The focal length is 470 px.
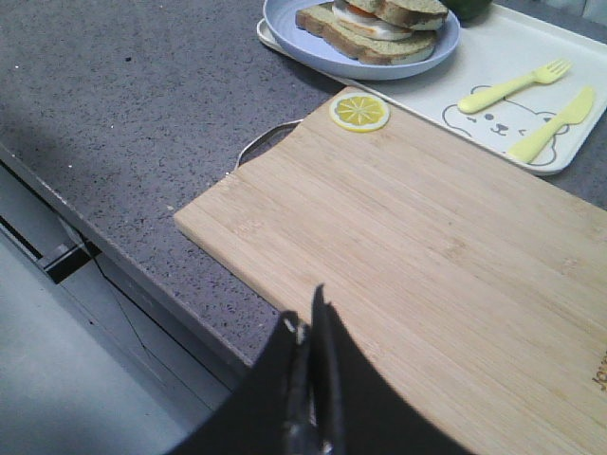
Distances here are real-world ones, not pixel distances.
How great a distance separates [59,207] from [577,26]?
655mm

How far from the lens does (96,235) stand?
0.38 meters

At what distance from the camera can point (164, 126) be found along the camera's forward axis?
1.514ft

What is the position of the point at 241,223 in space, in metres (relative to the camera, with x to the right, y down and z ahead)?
(-0.047, 0.005, 0.367)

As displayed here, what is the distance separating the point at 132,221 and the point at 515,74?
440mm

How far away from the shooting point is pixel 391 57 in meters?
0.49

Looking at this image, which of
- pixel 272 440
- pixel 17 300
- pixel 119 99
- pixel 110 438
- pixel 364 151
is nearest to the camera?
pixel 272 440

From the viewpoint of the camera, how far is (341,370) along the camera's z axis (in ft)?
0.27

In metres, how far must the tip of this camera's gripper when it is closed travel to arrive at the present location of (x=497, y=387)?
0.22

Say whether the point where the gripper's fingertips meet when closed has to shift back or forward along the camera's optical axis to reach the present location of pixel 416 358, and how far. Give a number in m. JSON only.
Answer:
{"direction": "forward", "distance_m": 0.185}

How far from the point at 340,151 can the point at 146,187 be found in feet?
0.57

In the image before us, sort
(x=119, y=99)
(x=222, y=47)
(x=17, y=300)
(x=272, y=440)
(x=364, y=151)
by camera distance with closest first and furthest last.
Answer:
(x=272, y=440) < (x=364, y=151) < (x=119, y=99) < (x=222, y=47) < (x=17, y=300)

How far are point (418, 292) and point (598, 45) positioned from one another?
1.431ft

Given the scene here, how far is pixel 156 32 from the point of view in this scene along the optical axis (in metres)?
0.57

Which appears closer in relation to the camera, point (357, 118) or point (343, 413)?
point (343, 413)

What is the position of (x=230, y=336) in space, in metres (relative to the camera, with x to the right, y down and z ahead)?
(-0.048, 0.083, 0.322)

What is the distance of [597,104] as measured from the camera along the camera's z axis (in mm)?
498

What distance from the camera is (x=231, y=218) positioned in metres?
0.37

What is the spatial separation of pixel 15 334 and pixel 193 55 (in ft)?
3.23

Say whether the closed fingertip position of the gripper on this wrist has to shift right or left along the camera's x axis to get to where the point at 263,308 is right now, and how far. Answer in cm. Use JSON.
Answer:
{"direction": "left", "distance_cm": 3.0}

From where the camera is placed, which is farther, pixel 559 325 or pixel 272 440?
pixel 559 325

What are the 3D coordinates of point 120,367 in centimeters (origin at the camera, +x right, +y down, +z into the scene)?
(-42.9, 36.0, 112.4)

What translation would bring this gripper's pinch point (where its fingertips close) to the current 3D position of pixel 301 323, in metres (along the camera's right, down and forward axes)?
(-0.003, -0.008, -0.013)

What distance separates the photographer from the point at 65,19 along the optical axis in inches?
22.85

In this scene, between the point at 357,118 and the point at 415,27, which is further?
the point at 415,27

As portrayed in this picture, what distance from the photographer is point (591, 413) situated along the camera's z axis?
28.2 centimetres

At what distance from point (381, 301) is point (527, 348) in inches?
3.84
